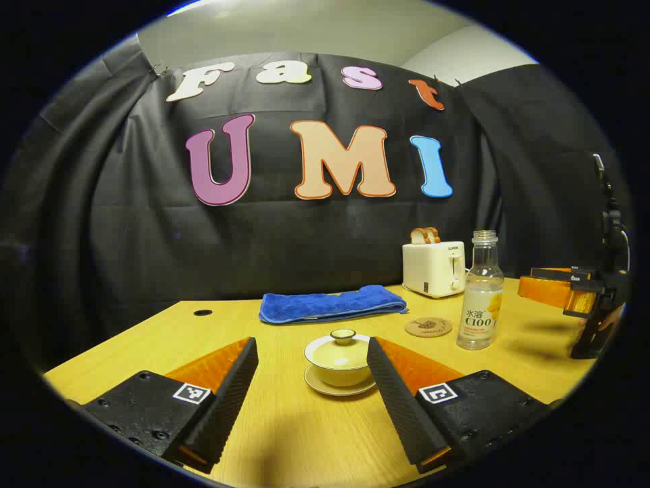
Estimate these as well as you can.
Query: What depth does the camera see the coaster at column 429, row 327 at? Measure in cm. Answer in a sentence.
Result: I'd estimate 32.9 centimeters.
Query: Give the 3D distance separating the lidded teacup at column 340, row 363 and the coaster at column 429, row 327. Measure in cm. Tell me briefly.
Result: Just about 23.5 centimeters.
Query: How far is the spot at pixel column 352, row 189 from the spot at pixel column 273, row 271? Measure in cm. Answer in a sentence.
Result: That's roughly 38.3 centimeters.
